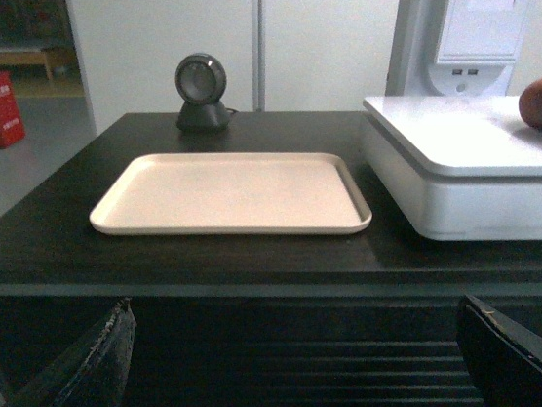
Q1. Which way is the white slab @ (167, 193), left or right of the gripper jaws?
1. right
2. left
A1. 2

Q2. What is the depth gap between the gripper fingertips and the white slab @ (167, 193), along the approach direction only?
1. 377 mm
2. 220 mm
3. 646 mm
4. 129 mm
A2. 1

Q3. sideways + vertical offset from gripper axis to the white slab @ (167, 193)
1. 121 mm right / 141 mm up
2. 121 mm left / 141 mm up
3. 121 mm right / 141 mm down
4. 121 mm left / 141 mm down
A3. 4

